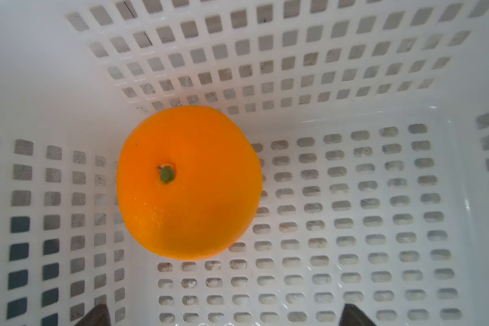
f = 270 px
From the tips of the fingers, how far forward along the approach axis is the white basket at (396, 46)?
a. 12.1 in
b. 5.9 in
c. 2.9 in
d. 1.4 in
c
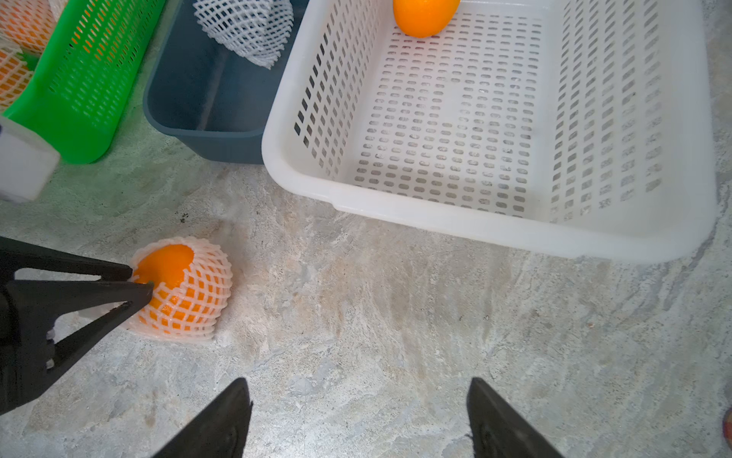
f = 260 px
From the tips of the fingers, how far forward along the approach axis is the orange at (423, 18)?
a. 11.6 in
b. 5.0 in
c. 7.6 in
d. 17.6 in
a
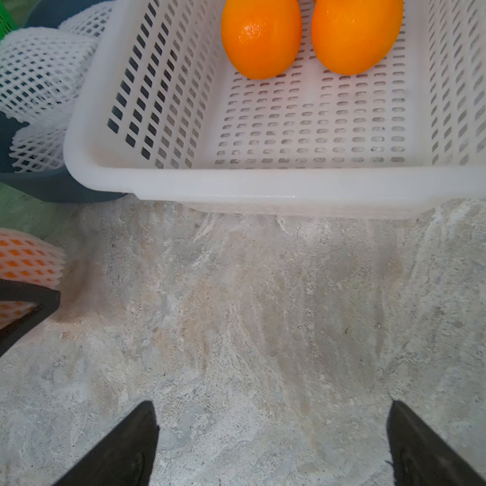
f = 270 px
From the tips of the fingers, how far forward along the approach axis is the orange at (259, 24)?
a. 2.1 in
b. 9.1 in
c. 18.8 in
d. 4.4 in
b
